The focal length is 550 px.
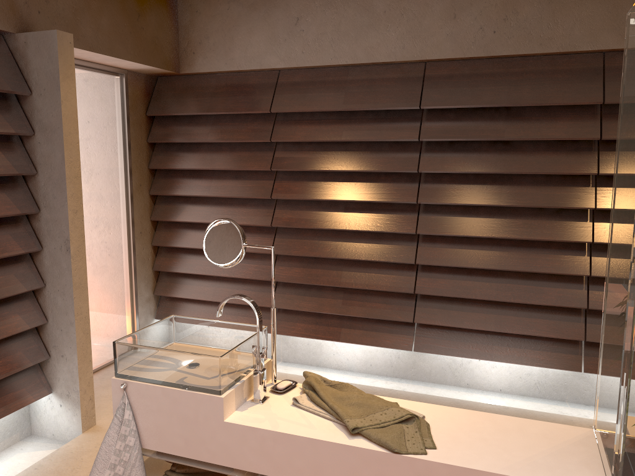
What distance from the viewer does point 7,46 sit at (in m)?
2.65

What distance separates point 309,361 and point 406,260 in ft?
3.63

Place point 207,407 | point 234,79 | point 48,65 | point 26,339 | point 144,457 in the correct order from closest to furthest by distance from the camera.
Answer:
point 207,407, point 144,457, point 48,65, point 26,339, point 234,79

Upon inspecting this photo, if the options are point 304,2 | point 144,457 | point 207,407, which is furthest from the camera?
point 304,2

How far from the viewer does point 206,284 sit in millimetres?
4033

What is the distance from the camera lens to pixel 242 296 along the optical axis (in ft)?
5.97

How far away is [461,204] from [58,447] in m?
2.58

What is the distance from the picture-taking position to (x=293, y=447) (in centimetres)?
163

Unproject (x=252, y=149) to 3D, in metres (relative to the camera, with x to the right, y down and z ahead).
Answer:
(-0.44, -0.61, 3.78)

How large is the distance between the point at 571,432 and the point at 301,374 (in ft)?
7.76

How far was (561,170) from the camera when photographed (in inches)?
121

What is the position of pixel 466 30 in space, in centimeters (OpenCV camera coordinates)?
(87, -121, 320)

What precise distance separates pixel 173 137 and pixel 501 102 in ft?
7.24

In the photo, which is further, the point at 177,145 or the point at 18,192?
the point at 177,145

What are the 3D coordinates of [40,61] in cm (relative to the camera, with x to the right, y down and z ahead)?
(-131, -84, 261)

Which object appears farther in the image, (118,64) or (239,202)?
(239,202)

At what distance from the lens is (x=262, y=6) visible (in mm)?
3614

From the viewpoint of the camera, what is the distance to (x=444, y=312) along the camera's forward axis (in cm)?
343

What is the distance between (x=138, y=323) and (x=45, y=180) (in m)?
1.60

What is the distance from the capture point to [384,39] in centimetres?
337

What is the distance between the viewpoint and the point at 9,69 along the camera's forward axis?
259 centimetres

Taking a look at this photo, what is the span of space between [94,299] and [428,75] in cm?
257
